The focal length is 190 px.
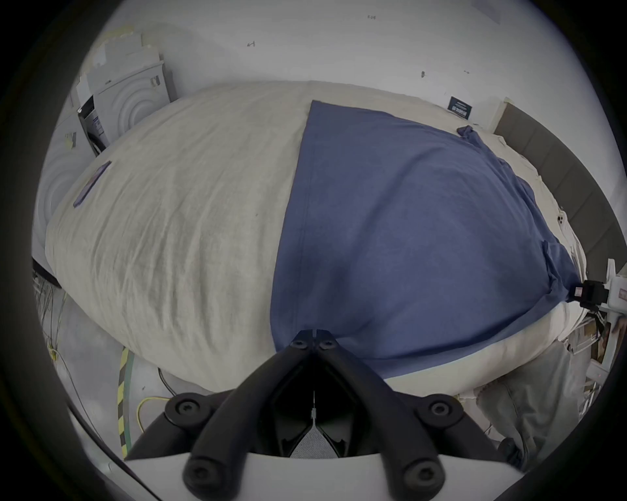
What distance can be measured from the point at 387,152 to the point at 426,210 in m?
0.12

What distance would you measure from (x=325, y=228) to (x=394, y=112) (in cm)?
49.1

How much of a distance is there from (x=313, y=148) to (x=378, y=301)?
0.22 metres

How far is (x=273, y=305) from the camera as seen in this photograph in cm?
13.6

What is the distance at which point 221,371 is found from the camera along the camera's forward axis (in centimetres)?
11.1

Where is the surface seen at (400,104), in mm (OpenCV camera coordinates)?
(311, -533, 482)

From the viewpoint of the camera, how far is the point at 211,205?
0.17 meters

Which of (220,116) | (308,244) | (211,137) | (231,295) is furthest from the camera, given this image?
(220,116)

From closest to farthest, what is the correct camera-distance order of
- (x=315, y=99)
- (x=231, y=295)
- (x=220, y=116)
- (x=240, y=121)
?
(x=231, y=295) → (x=240, y=121) → (x=220, y=116) → (x=315, y=99)

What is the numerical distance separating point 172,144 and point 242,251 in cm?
32.6

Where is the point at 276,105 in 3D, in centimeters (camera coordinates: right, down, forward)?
(-8.9, -34.5, 34.5)

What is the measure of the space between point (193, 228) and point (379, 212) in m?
0.19

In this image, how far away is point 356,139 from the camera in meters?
0.26

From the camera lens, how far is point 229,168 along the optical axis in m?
0.21

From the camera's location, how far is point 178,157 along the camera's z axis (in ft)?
0.75

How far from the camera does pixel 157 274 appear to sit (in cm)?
13.2

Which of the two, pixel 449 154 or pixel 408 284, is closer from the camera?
pixel 408 284

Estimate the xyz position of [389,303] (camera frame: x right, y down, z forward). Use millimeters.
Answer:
(64, 45, 146)

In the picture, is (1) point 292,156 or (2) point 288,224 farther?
(1) point 292,156

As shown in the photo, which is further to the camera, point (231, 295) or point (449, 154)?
point (449, 154)

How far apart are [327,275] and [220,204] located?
0.13 m

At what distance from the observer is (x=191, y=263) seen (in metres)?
0.14

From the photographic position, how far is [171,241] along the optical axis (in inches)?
5.89
